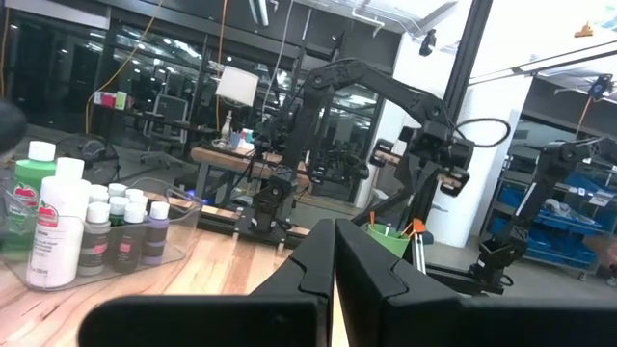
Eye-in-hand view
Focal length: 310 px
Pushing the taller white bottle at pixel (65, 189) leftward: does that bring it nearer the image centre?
No.
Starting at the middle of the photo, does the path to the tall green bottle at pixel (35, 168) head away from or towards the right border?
Away from.
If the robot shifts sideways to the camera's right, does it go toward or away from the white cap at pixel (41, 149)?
Away from.
